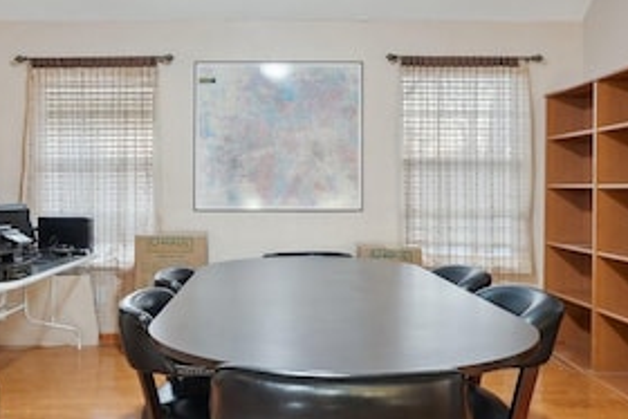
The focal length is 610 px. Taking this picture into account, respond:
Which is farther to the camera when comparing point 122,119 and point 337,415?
point 122,119

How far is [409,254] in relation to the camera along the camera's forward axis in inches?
181

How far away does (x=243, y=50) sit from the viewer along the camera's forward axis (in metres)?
4.69

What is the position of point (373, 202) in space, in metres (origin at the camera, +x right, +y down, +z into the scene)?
(0.45, -0.06, 4.83)

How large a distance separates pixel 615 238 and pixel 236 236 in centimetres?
264

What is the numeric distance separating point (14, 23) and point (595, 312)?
4647 mm

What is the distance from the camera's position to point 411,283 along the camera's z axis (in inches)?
99.6

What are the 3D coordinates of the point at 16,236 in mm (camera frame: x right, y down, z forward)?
(-1613, 141, 3219)

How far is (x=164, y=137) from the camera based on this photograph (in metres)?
4.69

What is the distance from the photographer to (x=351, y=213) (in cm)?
483

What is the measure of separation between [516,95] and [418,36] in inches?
34.9

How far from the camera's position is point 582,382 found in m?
3.94

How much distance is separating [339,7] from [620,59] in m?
2.02

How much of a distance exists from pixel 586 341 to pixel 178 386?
10.8ft

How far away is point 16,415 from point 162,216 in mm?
1880

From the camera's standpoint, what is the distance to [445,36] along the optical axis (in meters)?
4.80

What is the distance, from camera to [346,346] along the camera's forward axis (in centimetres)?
154

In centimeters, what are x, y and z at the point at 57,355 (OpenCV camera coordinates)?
(-187, 105, 438)

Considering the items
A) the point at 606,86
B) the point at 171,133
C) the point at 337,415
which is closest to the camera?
the point at 337,415

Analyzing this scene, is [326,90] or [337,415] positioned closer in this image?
[337,415]

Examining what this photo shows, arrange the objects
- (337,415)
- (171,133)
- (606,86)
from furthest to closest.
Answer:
1. (171,133)
2. (606,86)
3. (337,415)

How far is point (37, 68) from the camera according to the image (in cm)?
454
